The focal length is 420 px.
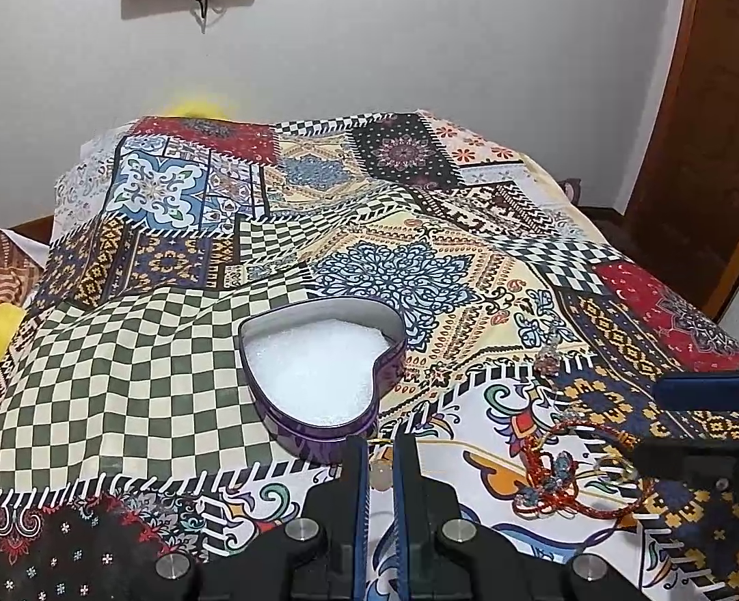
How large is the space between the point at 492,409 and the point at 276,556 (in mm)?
158

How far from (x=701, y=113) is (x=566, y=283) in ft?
6.280

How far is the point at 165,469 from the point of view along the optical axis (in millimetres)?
203

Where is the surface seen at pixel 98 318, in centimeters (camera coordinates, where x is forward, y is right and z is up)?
(28.3, -21.5, -0.9)

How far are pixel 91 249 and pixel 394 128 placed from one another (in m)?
0.575

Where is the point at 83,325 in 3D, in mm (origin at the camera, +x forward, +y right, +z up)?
(272, -223, -14)

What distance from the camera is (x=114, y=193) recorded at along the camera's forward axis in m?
0.415

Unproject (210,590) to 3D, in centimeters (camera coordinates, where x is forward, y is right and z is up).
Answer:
(5.9, -3.0, -5.1)

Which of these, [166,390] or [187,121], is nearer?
[166,390]

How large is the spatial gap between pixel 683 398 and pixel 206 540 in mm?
235

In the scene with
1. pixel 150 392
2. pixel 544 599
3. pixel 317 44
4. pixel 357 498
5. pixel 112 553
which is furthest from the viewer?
pixel 317 44

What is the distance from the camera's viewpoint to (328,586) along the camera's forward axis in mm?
63

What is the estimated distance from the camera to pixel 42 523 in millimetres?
161

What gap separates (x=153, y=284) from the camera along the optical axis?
0.359 meters

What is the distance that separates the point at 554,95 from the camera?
5.039ft

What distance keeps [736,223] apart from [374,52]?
62.78 inches

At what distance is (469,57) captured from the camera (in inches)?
53.05

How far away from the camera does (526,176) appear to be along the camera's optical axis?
67.3 cm

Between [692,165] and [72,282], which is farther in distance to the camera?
[692,165]

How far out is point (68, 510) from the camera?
16.9cm

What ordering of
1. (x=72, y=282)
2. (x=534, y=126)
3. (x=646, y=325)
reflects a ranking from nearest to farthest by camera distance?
(x=646, y=325) < (x=72, y=282) < (x=534, y=126)

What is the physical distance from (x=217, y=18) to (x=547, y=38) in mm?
1235

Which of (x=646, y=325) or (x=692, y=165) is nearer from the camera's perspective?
(x=646, y=325)
